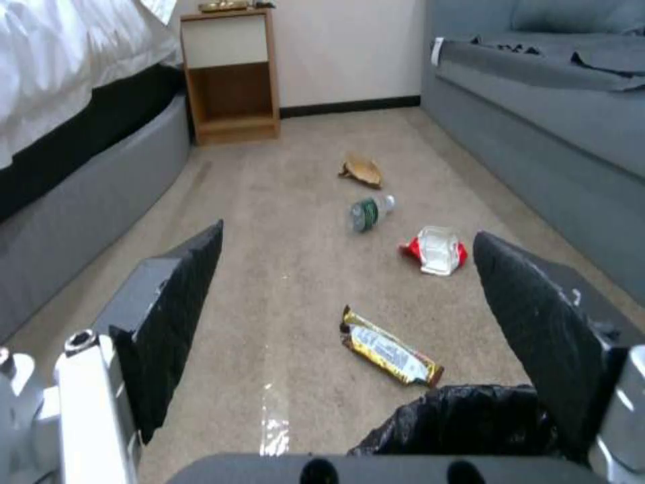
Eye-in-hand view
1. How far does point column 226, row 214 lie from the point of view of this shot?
Maybe 106.4 cm.
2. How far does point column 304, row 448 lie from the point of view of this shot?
Maybe 49.0 cm.
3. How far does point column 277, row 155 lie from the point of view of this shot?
Maybe 145.2 cm.
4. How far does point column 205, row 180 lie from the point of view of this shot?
Maybe 128.7 cm.
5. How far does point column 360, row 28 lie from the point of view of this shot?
Maybe 177.5 cm.
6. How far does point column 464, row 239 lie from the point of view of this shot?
Maybe 87.8 cm.
